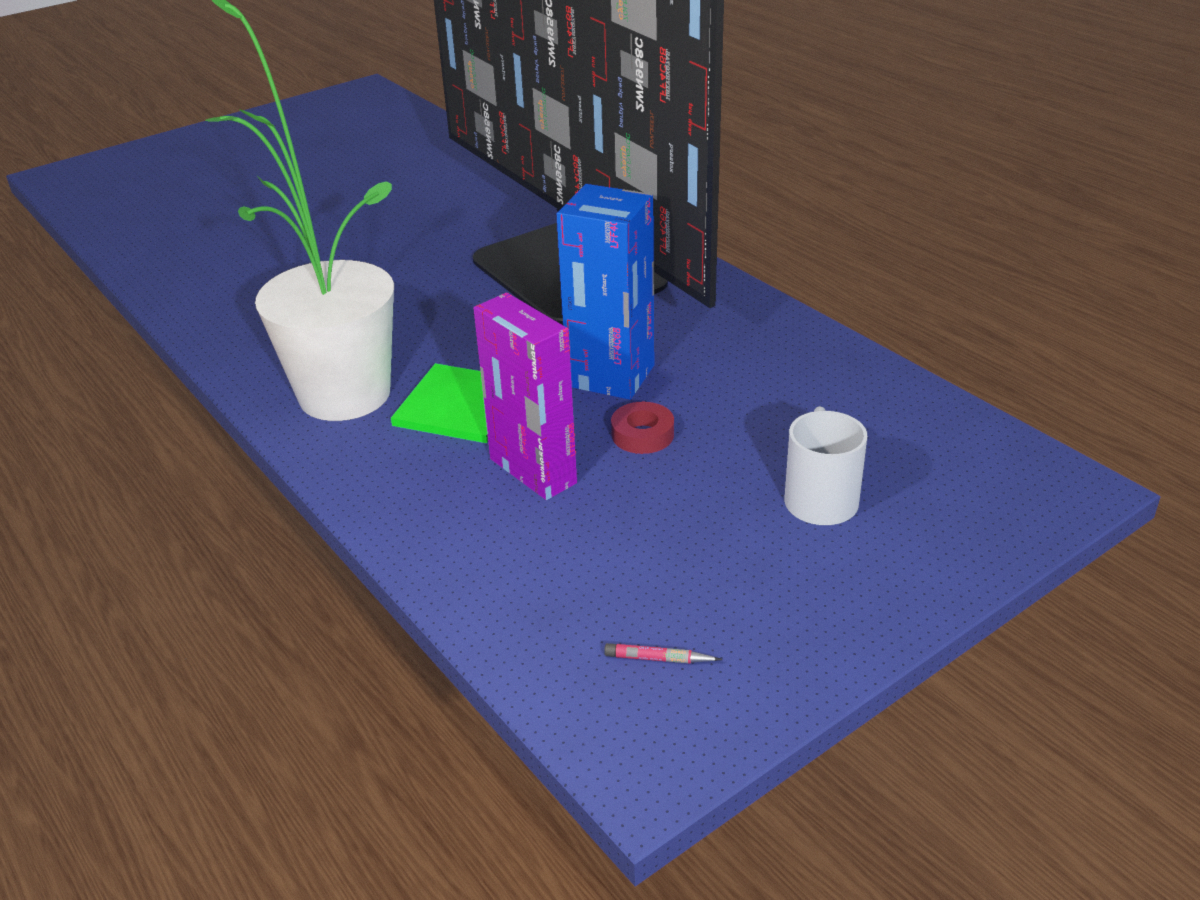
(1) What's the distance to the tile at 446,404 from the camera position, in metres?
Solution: 1.27 m.
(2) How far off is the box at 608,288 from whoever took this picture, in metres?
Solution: 1.21 m.
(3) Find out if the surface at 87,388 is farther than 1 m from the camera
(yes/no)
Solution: Yes.
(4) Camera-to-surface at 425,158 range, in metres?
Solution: 1.80 m.
